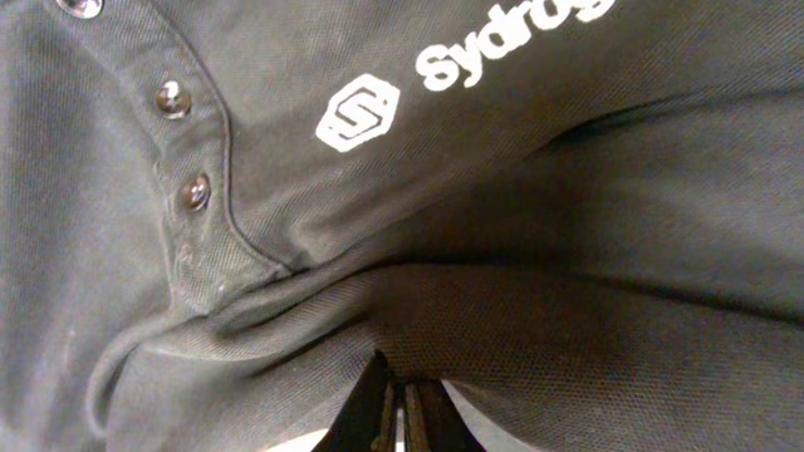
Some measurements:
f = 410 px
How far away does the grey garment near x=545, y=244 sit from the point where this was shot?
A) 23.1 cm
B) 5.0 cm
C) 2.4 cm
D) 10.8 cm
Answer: D
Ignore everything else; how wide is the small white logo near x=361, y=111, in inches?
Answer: 0.7 in
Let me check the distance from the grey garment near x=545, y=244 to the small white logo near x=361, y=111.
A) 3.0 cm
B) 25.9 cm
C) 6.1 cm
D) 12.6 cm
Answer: C
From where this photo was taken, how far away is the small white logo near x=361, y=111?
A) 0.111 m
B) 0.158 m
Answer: A
